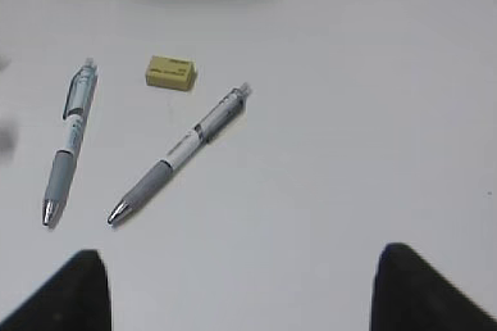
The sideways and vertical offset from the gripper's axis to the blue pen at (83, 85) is 110 mm left and 64 mm down.
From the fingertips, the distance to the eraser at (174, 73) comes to 356 mm.
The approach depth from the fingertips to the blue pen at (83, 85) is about 344 mm.
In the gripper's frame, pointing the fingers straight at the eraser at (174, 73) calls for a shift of 44 mm left and 57 mm down.
